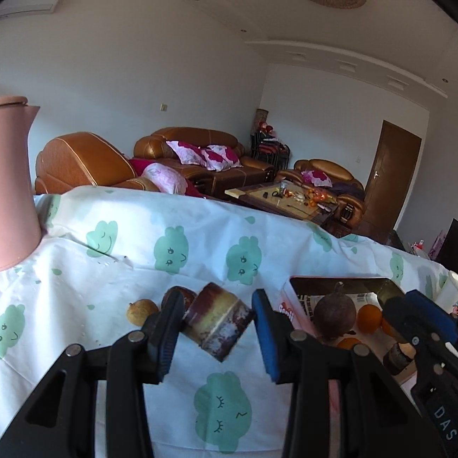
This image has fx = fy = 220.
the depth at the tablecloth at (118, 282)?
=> From the lens, the tablecloth at (118, 282) is about 22.0 cm away.
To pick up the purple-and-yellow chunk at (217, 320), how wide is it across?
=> The span of the purple-and-yellow chunk at (217, 320) from edge to edge is 2.8 cm.
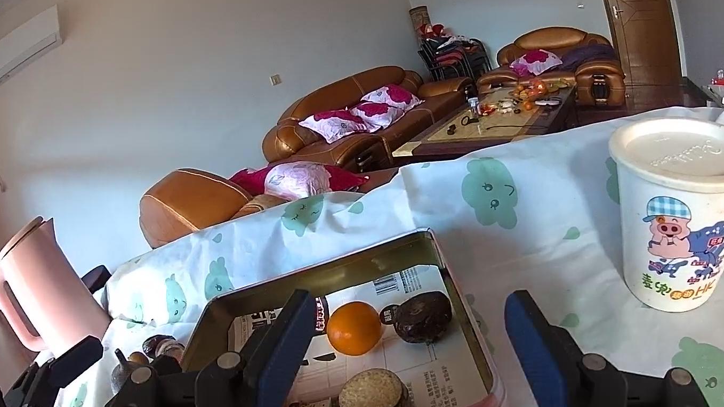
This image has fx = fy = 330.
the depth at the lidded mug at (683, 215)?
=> From the lens, the lidded mug at (683, 215) is about 11.5 cm away.
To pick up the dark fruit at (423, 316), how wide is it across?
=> The span of the dark fruit at (423, 316) from edge to edge is 3.9 cm.
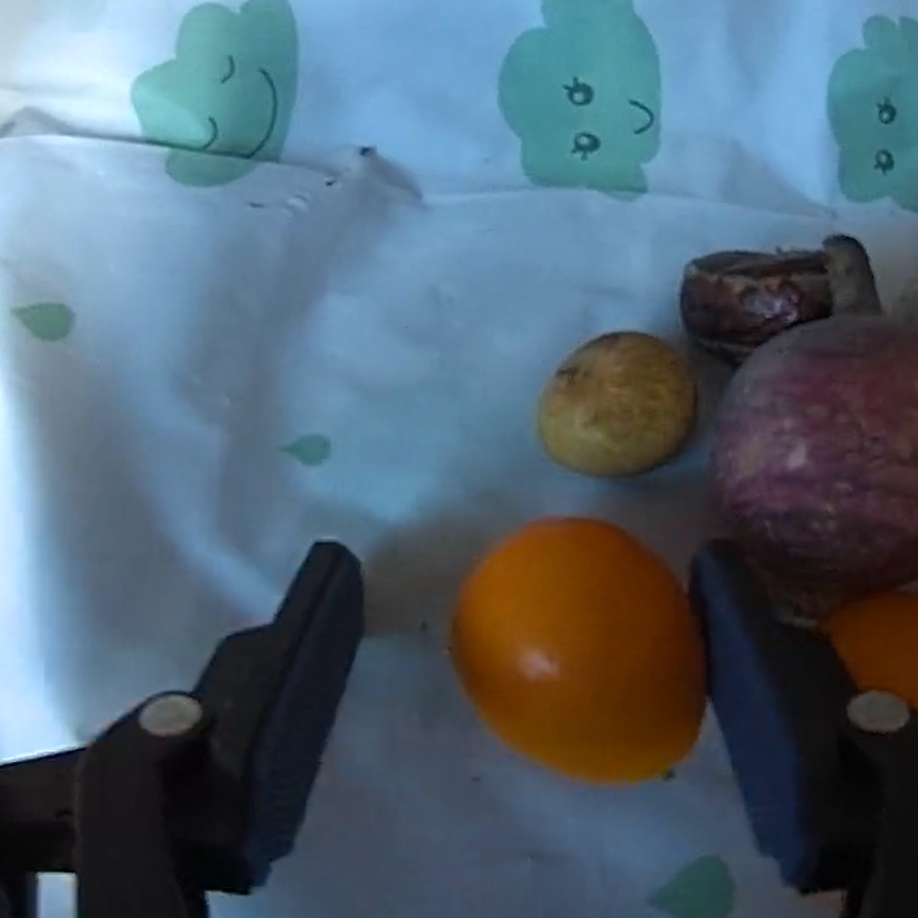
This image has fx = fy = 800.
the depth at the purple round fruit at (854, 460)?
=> From the lens, the purple round fruit at (854, 460) is about 10.8 cm away.
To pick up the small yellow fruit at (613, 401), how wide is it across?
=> The span of the small yellow fruit at (613, 401) from edge to edge is 2.8 cm.
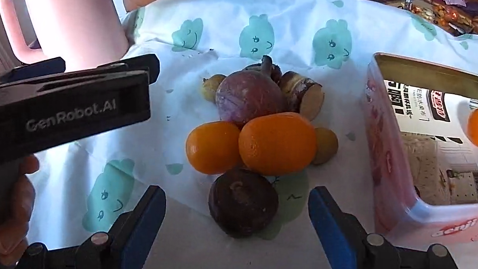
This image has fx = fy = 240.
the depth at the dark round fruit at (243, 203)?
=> From the lens, the dark round fruit at (243, 203) is about 12.4 cm away.
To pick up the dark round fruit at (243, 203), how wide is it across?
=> The span of the dark round fruit at (243, 203) from edge to edge is 3.9 cm.
